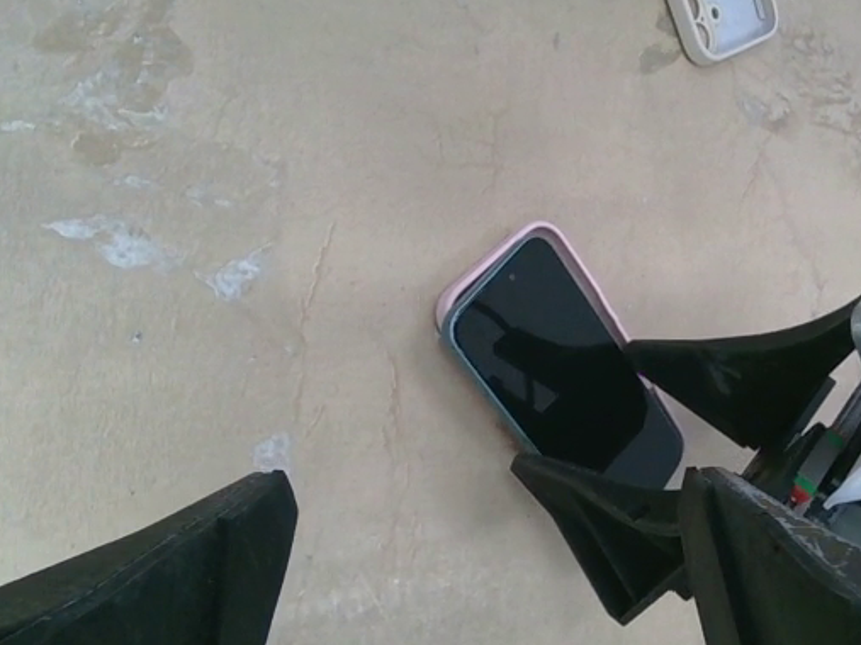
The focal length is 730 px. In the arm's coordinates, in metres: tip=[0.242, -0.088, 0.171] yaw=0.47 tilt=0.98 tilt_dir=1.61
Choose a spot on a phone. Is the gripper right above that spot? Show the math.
Phone: at (534, 335)
Spot straight below the gripper: (286, 431)
Error right in the picture ≈ 0.107 m
Error up in the picture ≈ 0.041 m
Picture right, in the arm's axes = (cos(yaw), sin(yaw)) = (cos(0.47), sin(0.47)) = (0.892, 0.453)
Picture up, in the arm's axes = (-sin(yaw), cos(yaw)) = (-0.453, 0.892)
Move = error right · picture right + error up · picture up = 0.107 · (0.892, 0.453) + 0.041 · (-0.453, 0.892) = (0.077, 0.085) m
New position = tip + move = (0.242, -0.088) + (0.077, 0.085) = (0.319, -0.003) m
Length of the move = √(0.077² + 0.085²) = 0.115 m
Lined up (within 0.02 m)? 0.115 ≥ 0.02, so no
